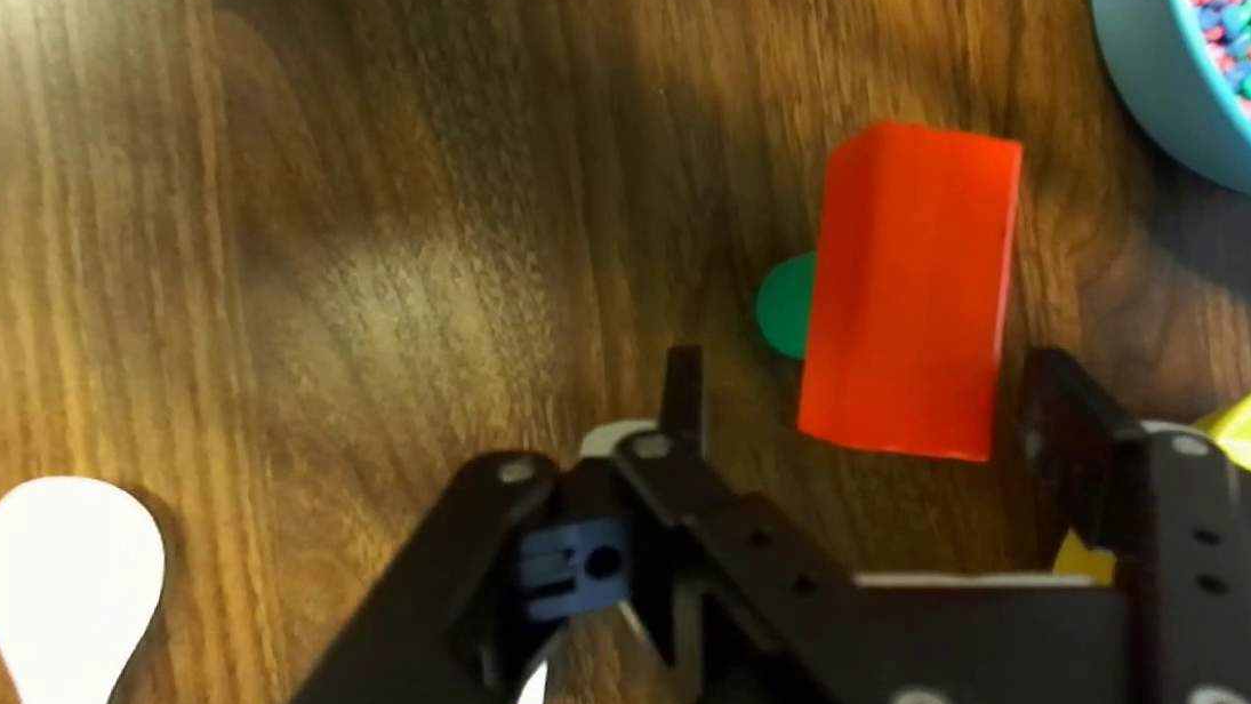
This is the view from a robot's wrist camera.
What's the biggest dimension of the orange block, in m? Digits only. 0.06
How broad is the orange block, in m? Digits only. 0.04
